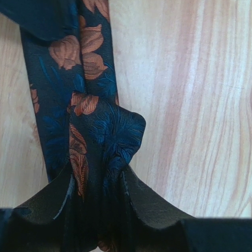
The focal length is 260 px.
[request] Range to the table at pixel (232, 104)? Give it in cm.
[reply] 16.2 centimetres.
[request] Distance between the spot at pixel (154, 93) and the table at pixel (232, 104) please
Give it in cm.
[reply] 4.7 centimetres.
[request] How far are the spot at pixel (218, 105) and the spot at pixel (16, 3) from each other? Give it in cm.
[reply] 12.5 centimetres.
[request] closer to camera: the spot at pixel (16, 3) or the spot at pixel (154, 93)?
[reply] The spot at pixel (16, 3).
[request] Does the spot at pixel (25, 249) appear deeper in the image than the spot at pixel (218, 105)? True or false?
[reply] False.
